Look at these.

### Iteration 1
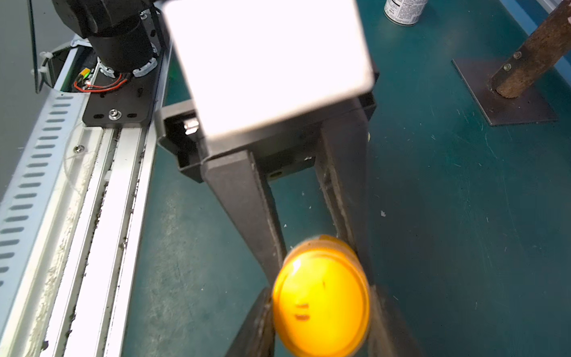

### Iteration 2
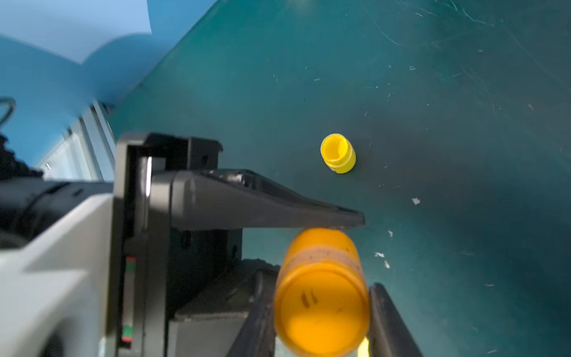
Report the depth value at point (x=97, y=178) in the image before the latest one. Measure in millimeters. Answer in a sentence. The picture puts point (x=97, y=178) in the image before the latest one at a depth of 326 mm.
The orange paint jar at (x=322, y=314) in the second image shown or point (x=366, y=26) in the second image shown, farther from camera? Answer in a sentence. Depth comparison of the orange paint jar at (x=322, y=314) in the second image shown and point (x=366, y=26) in the second image shown: the farther is point (x=366, y=26) in the second image shown.

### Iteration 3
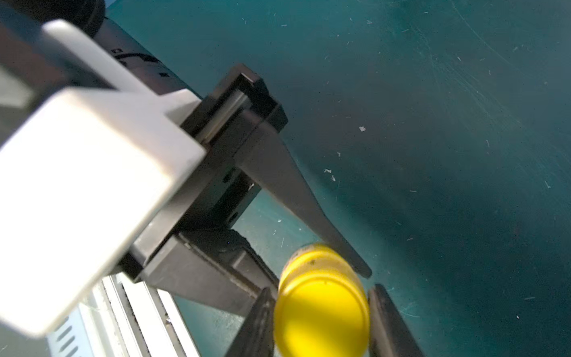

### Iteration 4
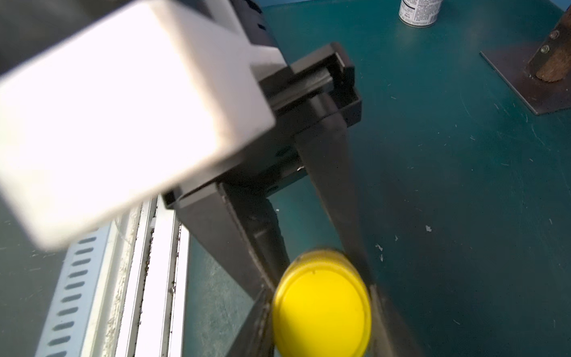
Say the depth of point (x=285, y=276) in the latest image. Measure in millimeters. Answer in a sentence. Point (x=285, y=276) in the latest image sits 92 mm from the camera.
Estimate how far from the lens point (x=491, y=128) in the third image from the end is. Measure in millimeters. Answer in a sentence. The estimated depth of point (x=491, y=128) in the third image from the end from the camera is 241 mm.
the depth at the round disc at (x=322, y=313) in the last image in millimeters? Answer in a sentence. The camera sees the round disc at (x=322, y=313) in the last image at a depth of 88 mm.
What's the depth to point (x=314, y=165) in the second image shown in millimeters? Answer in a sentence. The camera is separated from point (x=314, y=165) in the second image shown by 316 mm.
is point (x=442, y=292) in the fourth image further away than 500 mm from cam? No.
